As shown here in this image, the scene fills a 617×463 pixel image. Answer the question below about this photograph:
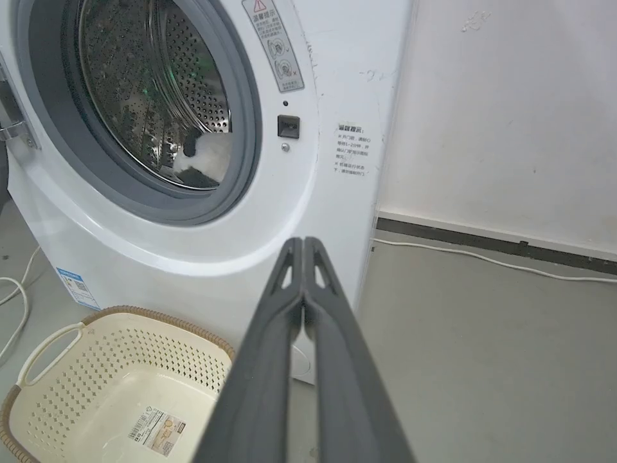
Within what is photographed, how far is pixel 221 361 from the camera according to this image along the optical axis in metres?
0.50

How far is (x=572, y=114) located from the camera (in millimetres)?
663

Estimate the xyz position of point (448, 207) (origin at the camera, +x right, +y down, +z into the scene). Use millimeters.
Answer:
(364, -63, 836)

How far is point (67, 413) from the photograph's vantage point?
0.48 metres

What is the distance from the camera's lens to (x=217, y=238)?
45.3 centimetres

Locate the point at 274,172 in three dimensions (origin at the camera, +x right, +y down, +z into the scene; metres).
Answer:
(-0.040, -0.069, 0.371)

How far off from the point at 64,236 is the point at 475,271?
3.018ft

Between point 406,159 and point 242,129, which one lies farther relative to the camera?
point 406,159

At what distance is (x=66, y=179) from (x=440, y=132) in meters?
0.76

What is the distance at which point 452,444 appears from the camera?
51.9 centimetres

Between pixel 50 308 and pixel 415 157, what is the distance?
97.1 cm

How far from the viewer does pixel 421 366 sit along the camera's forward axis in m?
0.63

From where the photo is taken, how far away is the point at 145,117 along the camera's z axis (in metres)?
0.51

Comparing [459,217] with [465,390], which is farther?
[459,217]

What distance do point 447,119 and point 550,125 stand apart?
8.11 inches

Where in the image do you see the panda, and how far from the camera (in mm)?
(207, 158), 535 mm

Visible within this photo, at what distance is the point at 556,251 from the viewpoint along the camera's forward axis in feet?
2.61

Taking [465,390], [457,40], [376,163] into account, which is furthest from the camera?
[457,40]
